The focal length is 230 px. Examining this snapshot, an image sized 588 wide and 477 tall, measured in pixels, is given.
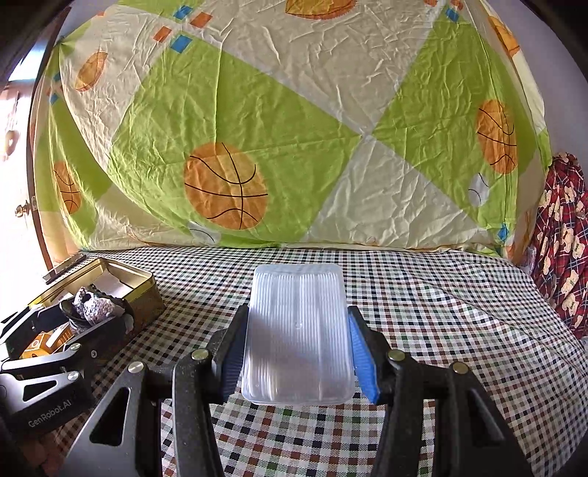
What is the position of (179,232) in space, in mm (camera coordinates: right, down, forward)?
(-247, -42, 432)

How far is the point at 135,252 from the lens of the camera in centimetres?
44.1

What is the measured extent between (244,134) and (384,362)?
14.30 inches

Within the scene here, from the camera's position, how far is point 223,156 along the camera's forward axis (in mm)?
341

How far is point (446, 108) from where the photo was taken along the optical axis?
275mm

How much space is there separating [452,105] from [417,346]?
0.406 m

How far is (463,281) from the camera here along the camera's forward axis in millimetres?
289

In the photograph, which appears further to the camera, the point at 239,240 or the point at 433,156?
the point at 239,240

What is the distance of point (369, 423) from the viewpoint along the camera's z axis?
13.1 cm

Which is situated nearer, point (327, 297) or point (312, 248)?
point (327, 297)

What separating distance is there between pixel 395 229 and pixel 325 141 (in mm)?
197

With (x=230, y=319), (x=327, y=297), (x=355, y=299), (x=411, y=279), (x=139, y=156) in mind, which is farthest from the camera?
(x=139, y=156)

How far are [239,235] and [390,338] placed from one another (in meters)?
0.311

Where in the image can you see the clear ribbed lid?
[297,330]

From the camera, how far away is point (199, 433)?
0.040 m

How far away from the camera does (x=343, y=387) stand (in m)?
0.087

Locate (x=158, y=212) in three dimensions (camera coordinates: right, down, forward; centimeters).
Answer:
(-28.7, -8.3, 40.4)

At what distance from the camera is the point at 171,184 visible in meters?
0.361
